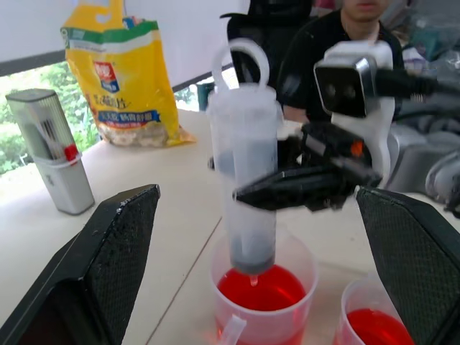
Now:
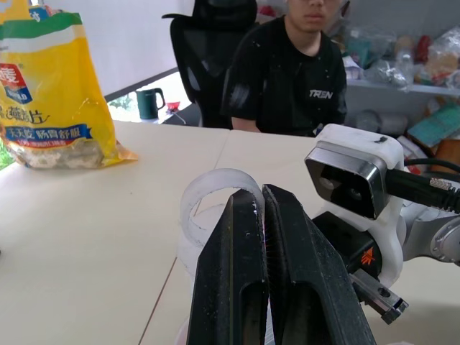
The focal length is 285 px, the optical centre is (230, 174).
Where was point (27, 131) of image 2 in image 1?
[114, 115]
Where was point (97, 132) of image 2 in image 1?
[164, 117]
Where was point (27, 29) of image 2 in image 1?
[120, 36]
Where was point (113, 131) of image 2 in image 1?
[177, 117]
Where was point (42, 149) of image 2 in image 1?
[123, 129]
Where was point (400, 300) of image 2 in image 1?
moved
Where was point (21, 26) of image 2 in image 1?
[116, 33]
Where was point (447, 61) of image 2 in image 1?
out of view
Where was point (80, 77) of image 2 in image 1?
[154, 72]
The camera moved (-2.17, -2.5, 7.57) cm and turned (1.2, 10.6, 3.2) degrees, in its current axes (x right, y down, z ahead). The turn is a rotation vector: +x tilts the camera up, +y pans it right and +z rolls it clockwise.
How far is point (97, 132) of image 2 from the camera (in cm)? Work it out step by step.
Same point in image 1: (164, 117)
Lens distortion: small
Without the rotation = (164, 117) rotated by (-1.2, -10.6, -3.2) degrees = (102, 125)
Disparity in y = 125 - 132 = -7 px, too small to triangulate
Depth by eye ≈ 48.3 cm
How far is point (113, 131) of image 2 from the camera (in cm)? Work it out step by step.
Same point in image 1: (177, 117)
Lens distortion: small
Without the rotation = (177, 117) rotated by (-1.2, -10.6, -3.2) degrees = (117, 125)
Disparity in y = 125 - 131 = -6 px, too small to triangulate
Depth by eye ≈ 51.6 cm
